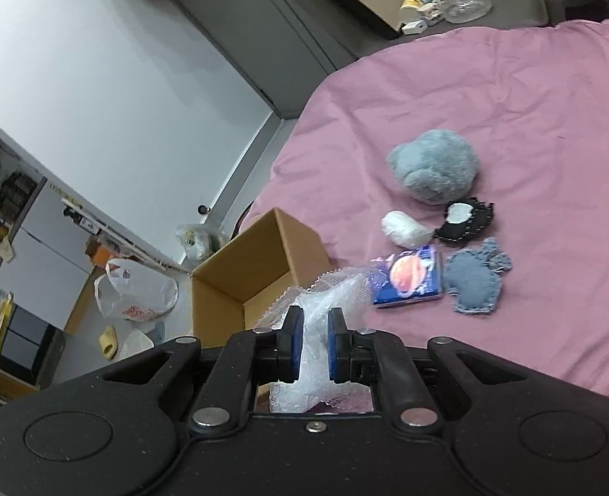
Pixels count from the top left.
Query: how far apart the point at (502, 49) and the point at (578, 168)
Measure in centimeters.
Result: 24.7 cm.
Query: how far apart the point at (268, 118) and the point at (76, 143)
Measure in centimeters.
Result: 94.3 cm.
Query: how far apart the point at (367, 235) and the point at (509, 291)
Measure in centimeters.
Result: 18.0 cm.
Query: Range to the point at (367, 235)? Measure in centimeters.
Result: 40.3 cm.
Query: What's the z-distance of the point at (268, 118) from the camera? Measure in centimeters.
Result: 168.1 cm.
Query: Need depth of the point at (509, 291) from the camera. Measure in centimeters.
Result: 26.3 cm.
